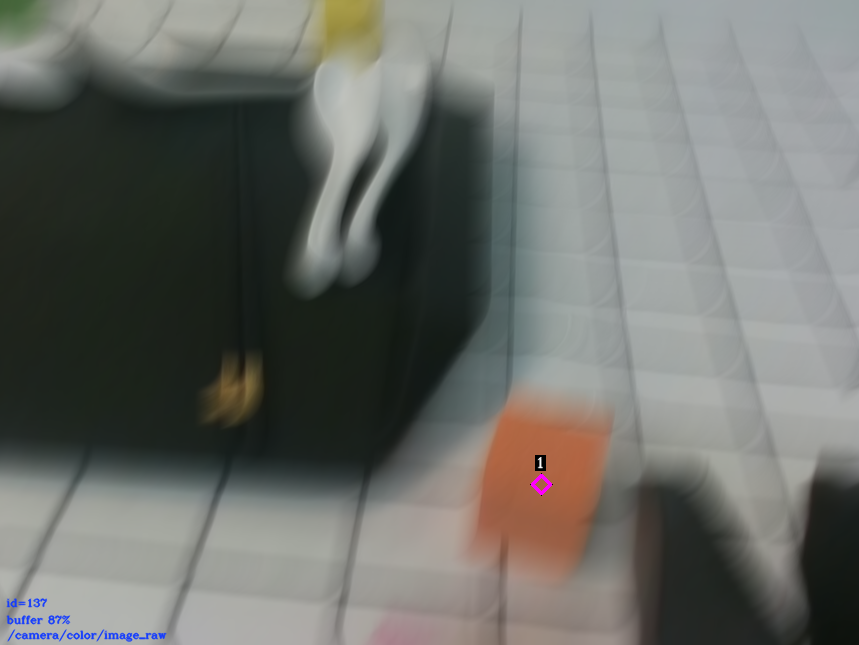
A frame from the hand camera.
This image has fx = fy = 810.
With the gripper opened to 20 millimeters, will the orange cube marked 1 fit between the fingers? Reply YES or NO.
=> NO
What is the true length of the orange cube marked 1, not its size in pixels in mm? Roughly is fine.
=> 46 millimeters
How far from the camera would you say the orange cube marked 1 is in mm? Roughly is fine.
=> 227 millimeters
